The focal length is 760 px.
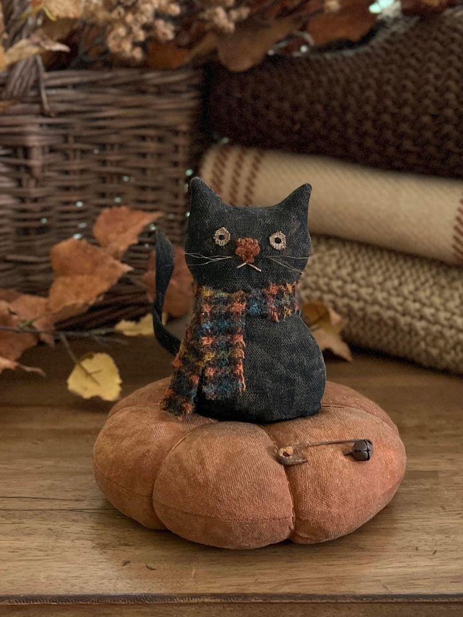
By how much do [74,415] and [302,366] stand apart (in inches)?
9.0

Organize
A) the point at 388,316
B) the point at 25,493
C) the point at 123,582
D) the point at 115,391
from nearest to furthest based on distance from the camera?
the point at 123,582
the point at 25,493
the point at 115,391
the point at 388,316

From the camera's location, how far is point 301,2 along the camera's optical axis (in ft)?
2.26

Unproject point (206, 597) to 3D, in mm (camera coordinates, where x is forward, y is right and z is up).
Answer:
(383, -13, -146)

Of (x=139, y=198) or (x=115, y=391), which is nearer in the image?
(x=115, y=391)

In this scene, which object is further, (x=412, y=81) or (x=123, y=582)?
(x=412, y=81)

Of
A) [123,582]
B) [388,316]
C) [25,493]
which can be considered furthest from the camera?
[388,316]

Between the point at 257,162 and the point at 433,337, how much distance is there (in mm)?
248

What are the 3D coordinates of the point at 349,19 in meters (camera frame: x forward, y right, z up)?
(0.70, 0.11, 0.27)

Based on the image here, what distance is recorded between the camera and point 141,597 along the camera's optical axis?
1.25 feet

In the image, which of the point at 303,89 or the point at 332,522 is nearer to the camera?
the point at 332,522

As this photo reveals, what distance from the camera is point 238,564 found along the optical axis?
409mm

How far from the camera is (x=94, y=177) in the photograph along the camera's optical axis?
2.35 ft

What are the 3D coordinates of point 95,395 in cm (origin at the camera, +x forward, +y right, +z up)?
(61, -11, -7)

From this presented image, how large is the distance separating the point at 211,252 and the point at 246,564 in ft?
0.58

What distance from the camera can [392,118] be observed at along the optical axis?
0.65 metres

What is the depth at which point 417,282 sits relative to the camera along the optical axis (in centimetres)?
70

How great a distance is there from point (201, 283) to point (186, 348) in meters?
0.04

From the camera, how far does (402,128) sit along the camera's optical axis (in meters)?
0.64

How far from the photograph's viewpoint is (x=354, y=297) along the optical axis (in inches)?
28.6

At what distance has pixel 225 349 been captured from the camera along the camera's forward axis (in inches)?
17.7

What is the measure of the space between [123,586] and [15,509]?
0.11 m

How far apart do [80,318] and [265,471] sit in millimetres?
403
